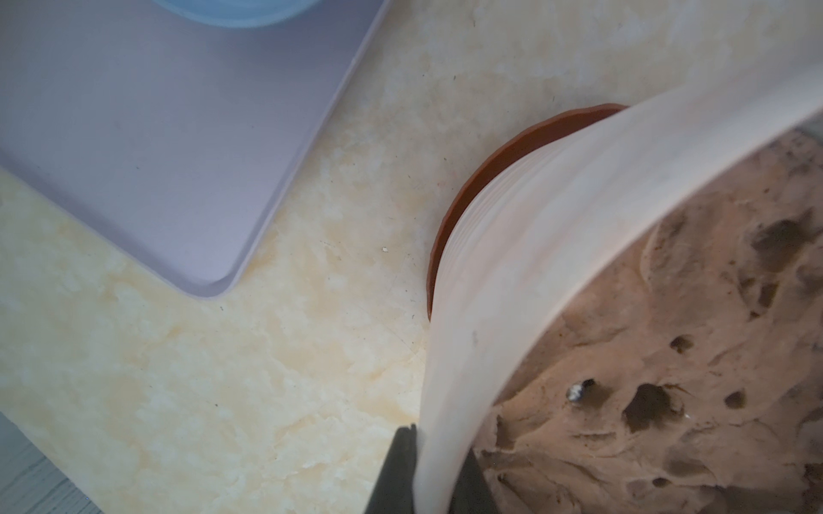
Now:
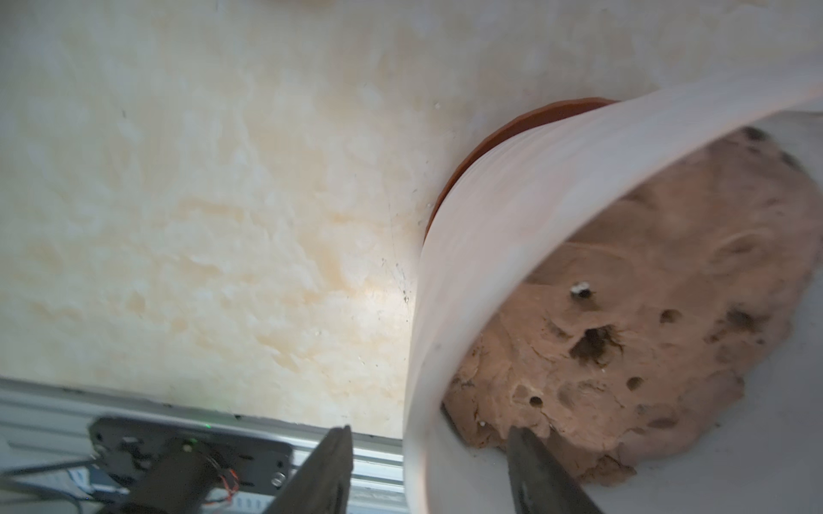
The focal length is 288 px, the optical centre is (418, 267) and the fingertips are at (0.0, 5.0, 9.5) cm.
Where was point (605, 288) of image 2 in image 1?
[596, 375]
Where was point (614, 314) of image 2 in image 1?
[628, 384]
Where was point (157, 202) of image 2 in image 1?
[263, 443]
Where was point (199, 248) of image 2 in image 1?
[303, 457]
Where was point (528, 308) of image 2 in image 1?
[555, 439]
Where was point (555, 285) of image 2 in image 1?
[553, 414]
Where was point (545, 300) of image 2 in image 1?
[558, 426]
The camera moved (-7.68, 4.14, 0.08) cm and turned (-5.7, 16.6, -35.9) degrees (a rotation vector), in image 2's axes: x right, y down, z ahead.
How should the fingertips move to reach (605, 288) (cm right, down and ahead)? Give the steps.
Same point in image 1: (596, 375)
Lens distortion: small
Corrected for the turn = (596, 375) rotated by (5.7, -16.6, 35.9) degrees = (423, 386)
Parallax in x = 423 - 605 = -182 px
Pixels from centre = 423 - 418 = 5 px
Depth = (focal length * move right - pixels from centre * move ahead) / parallax = (288 * (-7.68) - 5 * 0.08) / (-182) = (-2211.84 - 0.4) / (-182) = -2212.24 / (-182) = 12.2 cm
Right of the camera = (x - centre x) * depth / focal length = (605 - 418) * 12.2 / 288 = 7.9 cm
Down from the camera = (y - centre y) * depth / focal length = (288 - 267) * 12.2 / 288 = 0.9 cm
Offset = (right, down, depth) - fingertips = (7.9, 0.9, 12.2) - (0.0, 5.0, 9.5) = (7.9, -4.1, 2.7) cm
Between the fingers? no
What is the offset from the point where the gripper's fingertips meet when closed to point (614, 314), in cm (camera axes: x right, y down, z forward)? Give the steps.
Same point in image 1: (628, 384)
Lens distortion: small
Corrected for the turn = (628, 384) rotated by (5.7, -16.6, 35.9) degrees = (439, 404)
Parallax in x = 439 - 614 = -175 px
Pixels from centre = 439 - 418 = 21 px
Depth = (focal length * move right - pixels from centre * move ahead) / parallax = (288 * (-7.68) - 21 * 0.08) / (-175) = (-2211.84 - 1.68) / (-175) = -2213.52 / (-175) = 12.6 cm
Right of the camera: about 8.6 cm
Down from the camera: about 1.9 cm
Offset = (right, down, depth) - fingertips = (8.6, 1.9, 12.6) - (0.0, 5.0, 9.5) = (8.6, -3.1, 3.1) cm
Between the fingers? no
